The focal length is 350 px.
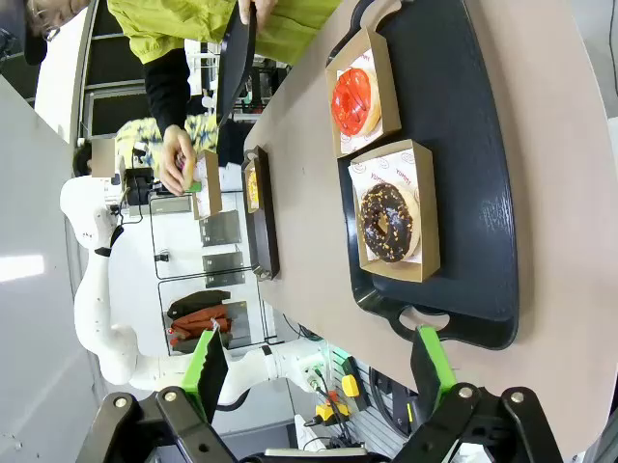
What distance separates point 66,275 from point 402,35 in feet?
12.91

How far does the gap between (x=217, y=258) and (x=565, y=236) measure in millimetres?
4292

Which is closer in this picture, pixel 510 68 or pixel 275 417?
pixel 510 68

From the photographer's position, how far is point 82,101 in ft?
11.23

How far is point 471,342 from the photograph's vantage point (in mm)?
289

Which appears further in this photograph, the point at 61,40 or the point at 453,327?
the point at 61,40

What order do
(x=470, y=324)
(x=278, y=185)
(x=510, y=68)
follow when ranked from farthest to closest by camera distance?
(x=278, y=185) > (x=470, y=324) > (x=510, y=68)

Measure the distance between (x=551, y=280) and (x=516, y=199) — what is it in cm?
7.5

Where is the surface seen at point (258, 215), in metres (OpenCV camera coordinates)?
(-0.158, -0.073, 1.070)

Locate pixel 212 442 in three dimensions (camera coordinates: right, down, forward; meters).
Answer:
(-0.024, 0.050, 0.074)

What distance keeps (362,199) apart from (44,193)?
346.8 centimetres

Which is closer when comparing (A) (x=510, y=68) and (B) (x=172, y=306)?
(A) (x=510, y=68)

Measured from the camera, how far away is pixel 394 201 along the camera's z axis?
369 millimetres

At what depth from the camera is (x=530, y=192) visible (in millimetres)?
246

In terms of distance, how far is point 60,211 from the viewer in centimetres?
309.0

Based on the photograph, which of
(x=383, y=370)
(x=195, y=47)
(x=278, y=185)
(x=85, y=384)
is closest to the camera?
(x=383, y=370)

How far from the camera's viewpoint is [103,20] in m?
3.26

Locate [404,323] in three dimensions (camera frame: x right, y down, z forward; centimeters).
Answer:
(11.8, 10.5, 41.8)

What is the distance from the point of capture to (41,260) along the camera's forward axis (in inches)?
99.82

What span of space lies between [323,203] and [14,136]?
2827mm

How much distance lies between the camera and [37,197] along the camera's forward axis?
98.35 inches

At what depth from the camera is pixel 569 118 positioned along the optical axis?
199mm

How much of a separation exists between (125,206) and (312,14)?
0.58m
